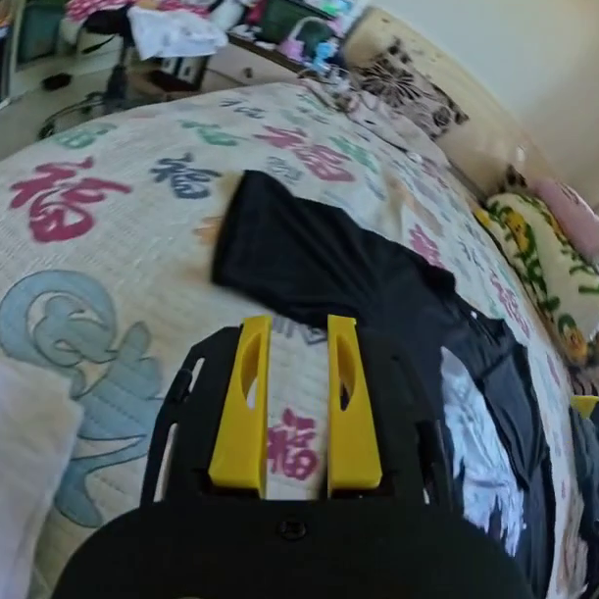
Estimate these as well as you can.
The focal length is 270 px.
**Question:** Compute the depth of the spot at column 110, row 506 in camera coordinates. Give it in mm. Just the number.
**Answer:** 121

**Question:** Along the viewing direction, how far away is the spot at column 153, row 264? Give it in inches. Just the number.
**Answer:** 9.4

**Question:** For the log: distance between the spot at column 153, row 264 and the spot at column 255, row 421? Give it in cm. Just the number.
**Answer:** 22.0

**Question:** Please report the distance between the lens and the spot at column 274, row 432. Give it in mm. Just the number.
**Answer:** 195

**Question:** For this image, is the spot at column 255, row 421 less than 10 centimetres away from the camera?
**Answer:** Yes.

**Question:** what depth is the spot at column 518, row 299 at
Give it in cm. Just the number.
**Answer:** 80.1

